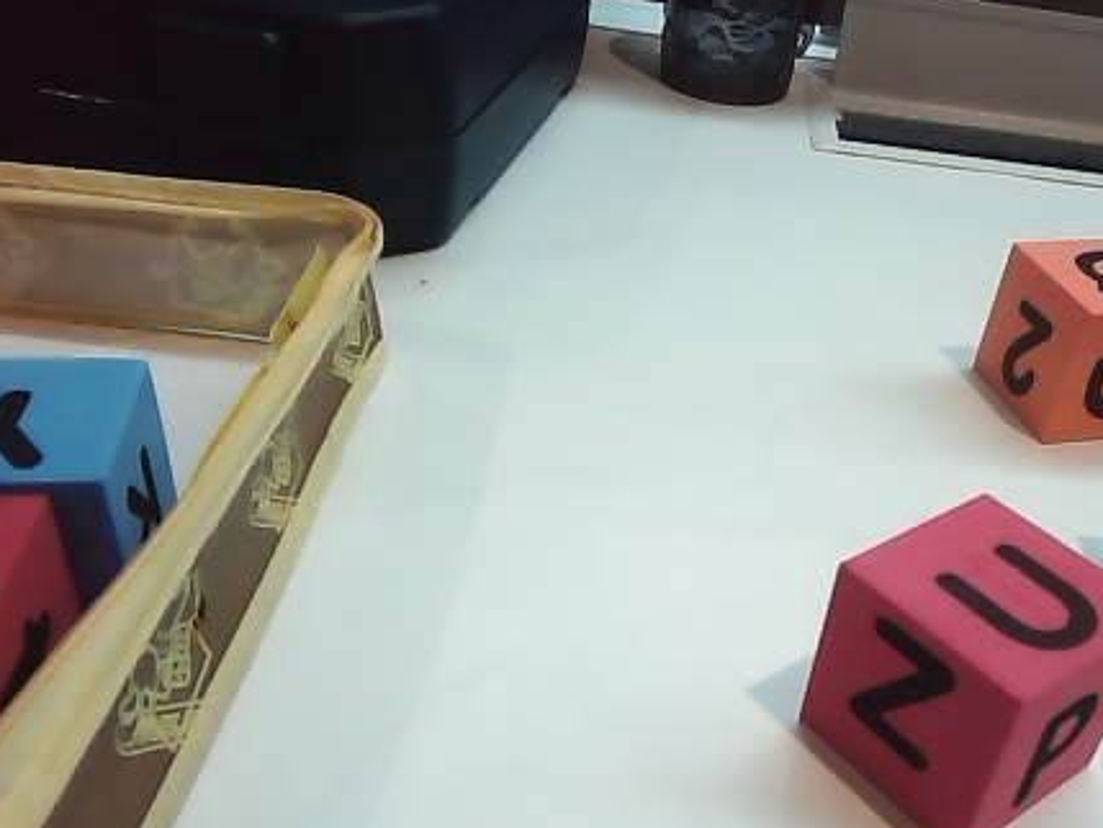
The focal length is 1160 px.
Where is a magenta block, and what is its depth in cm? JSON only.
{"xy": [986, 667], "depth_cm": 23.0}
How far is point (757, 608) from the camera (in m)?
0.31
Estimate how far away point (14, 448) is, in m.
0.25
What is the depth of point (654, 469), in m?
0.36
